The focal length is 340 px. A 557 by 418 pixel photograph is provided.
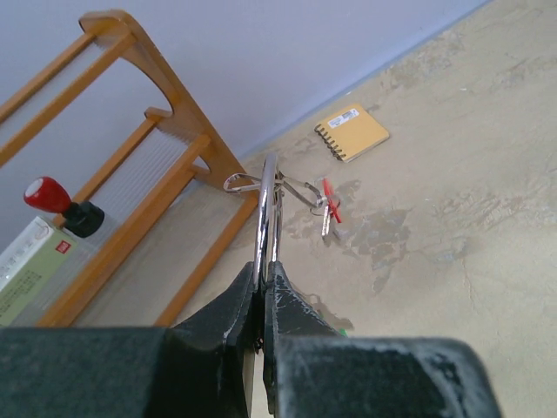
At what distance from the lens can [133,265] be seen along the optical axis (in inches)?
22.31

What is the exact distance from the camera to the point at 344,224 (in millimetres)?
459

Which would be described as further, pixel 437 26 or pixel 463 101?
pixel 437 26

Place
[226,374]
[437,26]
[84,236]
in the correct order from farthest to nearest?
[437,26]
[84,236]
[226,374]

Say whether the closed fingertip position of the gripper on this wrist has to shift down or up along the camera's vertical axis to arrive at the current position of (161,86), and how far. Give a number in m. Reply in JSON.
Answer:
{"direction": "up", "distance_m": 0.164}

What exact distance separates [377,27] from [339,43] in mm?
74

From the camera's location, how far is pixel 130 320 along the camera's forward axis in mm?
501

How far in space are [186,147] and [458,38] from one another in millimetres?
499

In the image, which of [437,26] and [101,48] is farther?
[437,26]

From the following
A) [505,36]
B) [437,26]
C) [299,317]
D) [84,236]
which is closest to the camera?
[299,317]

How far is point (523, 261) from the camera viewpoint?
35.1 cm

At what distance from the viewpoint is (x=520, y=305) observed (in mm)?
331

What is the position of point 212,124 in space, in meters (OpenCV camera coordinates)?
(-0.122, -0.153, 0.590)

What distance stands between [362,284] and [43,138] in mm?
500

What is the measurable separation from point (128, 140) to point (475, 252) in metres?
0.476

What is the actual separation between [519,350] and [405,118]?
0.346m

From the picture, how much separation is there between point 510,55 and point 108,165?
62.1cm

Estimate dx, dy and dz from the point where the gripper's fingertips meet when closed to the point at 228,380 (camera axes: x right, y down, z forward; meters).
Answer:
(-0.001, 0.004, -0.090)

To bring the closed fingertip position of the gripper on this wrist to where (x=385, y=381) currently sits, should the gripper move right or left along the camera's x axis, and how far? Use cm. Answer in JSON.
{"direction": "right", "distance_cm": 1.8}

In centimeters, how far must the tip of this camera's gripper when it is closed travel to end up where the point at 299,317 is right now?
6.5

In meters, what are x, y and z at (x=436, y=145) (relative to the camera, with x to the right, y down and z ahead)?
(0.216, -0.093, 0.473)

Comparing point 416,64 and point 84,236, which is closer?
point 84,236

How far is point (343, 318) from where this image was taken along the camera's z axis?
1.276 ft

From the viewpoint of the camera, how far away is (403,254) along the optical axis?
404 mm

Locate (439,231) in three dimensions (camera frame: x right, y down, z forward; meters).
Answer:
(0.187, 0.023, 0.404)

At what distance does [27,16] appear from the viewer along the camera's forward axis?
0.406 metres

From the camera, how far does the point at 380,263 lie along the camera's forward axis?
0.409 meters
